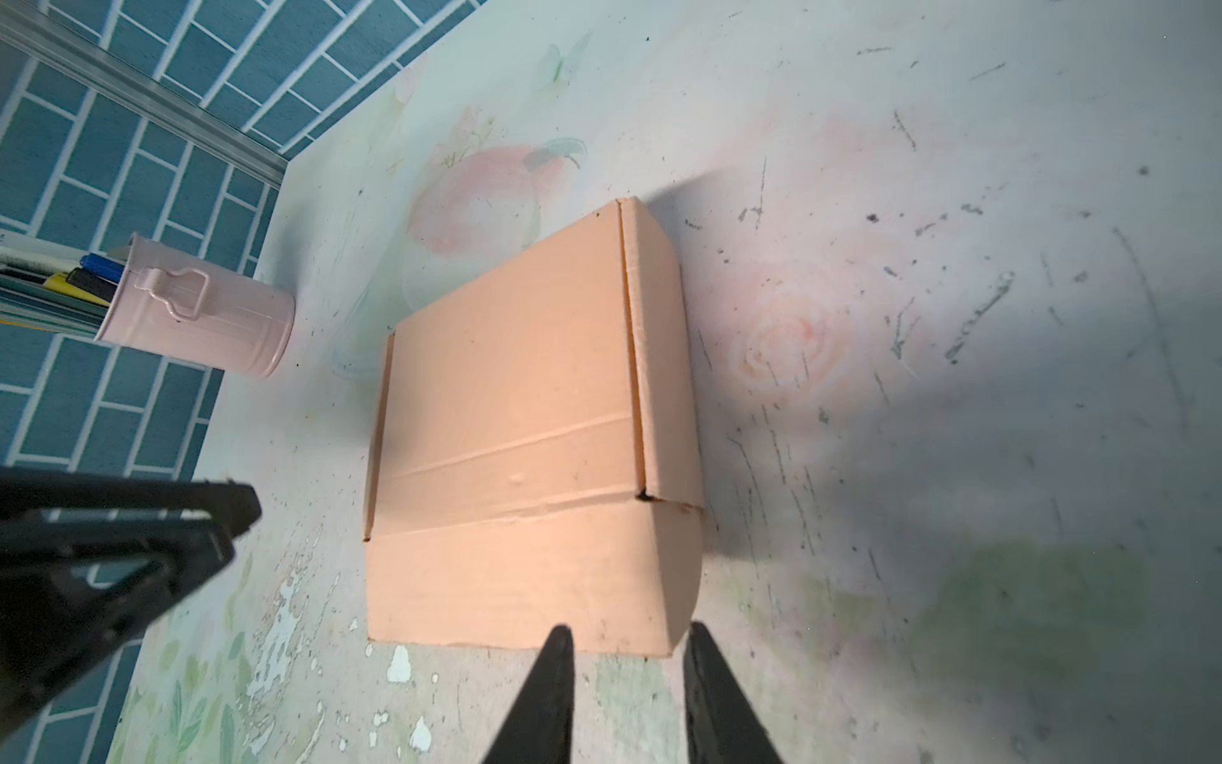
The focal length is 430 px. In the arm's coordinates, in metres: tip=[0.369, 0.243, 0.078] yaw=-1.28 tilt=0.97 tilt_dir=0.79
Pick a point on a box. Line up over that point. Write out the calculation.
Box: pixel (522, 409)
Spot straight below the gripper: (673, 631)
Gap right in the picture ≈ -0.054 m
Gap up in the picture ≈ 0.066 m
Picture right, in the arm's axes = (cos(yaw), sin(yaw)) = (cos(-1.28), sin(-1.28)) = (0.287, -0.958)
Picture up, in the arm's axes = (-sin(yaw), cos(yaw)) = (0.958, 0.287)
Move = gap right * picture right + gap up * picture up = -0.054 * (0.287, -0.958) + 0.066 * (0.958, 0.287) = (0.048, 0.071) m
Goal = tip + move = (0.369, 0.243) + (0.048, 0.071) = (0.417, 0.314) m
Distance to move = sqrt(0.048^2 + 0.071^2) = 0.086 m
Already lined up (within 0.02 m)? 0.086 >= 0.02, so no
